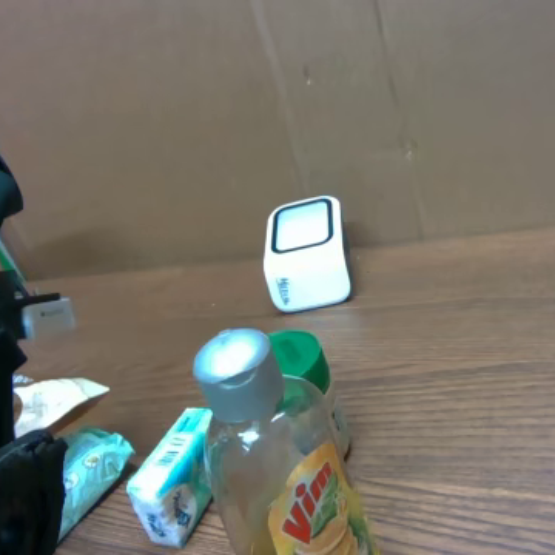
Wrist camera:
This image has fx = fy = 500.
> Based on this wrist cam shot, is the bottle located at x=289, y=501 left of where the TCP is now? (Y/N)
Y.
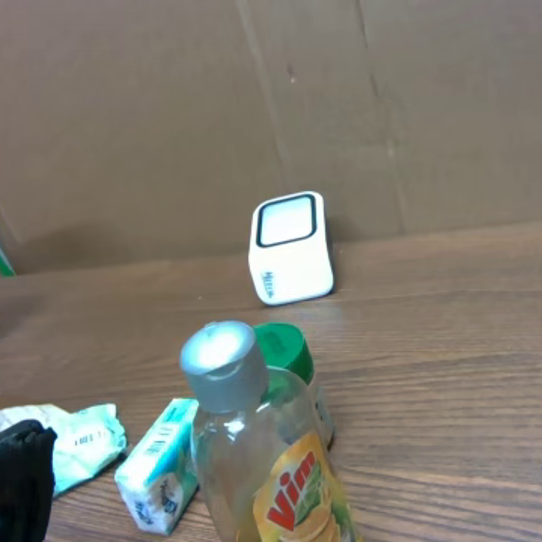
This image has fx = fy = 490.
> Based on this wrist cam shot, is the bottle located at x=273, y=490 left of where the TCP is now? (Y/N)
Y.
